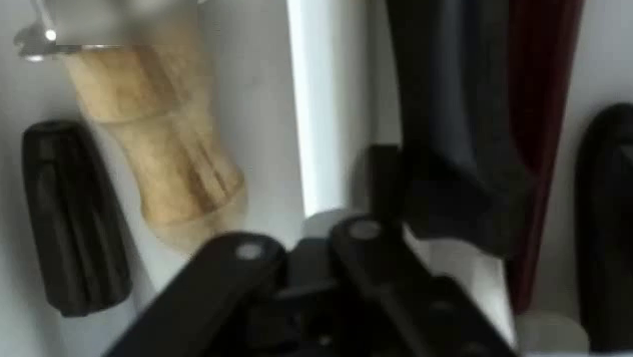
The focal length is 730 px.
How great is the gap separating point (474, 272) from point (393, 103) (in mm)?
44

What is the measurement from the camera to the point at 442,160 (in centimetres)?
15.2

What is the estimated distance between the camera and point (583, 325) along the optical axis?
19.7cm

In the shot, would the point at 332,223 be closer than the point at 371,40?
Yes

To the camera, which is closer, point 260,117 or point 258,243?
point 258,243

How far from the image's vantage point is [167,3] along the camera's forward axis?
0.151 metres

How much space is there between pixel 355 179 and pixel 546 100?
0.052 meters

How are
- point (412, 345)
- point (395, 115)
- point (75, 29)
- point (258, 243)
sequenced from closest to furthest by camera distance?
1. point (412, 345)
2. point (258, 243)
3. point (75, 29)
4. point (395, 115)

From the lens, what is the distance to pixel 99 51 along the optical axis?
152 millimetres

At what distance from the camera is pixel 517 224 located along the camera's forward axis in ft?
0.504

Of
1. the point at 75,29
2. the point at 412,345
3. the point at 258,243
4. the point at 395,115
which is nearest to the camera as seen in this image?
the point at 412,345

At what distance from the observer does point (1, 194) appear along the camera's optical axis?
0.198 m

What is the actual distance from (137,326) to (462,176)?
7.5 centimetres

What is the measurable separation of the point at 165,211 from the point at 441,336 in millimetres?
101

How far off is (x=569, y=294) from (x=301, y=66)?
0.105 m

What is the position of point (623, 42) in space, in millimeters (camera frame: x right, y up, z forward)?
(77, 34, 176)

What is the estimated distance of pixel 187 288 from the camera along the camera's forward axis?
4.34 inches

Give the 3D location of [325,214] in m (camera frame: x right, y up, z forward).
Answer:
(0.002, -0.007, 0.142)

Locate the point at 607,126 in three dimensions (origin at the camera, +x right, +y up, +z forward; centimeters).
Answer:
(7.4, 1.3, 18.1)

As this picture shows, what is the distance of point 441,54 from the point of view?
141 mm

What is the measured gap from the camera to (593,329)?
0.638ft

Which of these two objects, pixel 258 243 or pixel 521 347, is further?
pixel 521 347
